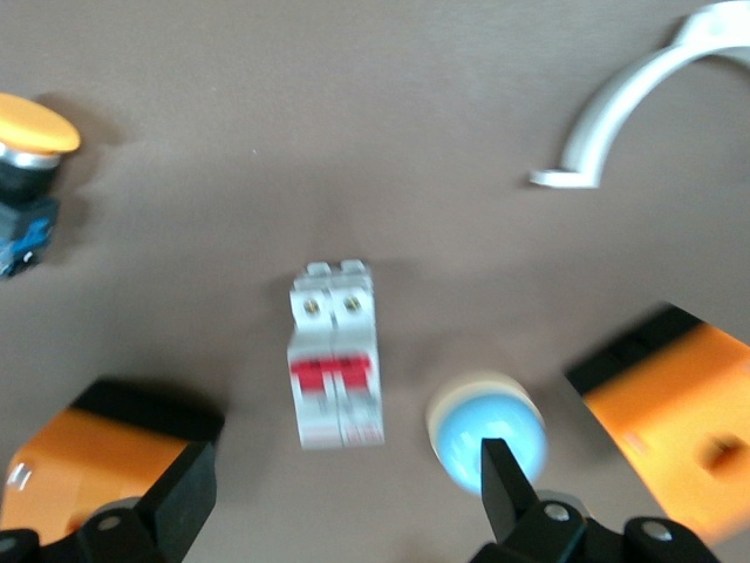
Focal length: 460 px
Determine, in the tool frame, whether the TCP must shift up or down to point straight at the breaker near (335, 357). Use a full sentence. To aim directly at the breaker near (335, 357), the end effector must shift, in its own frame, up.
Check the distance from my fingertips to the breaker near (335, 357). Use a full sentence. The distance from the fingertips to the breaker near (335, 357) is 3.5 centimetres.
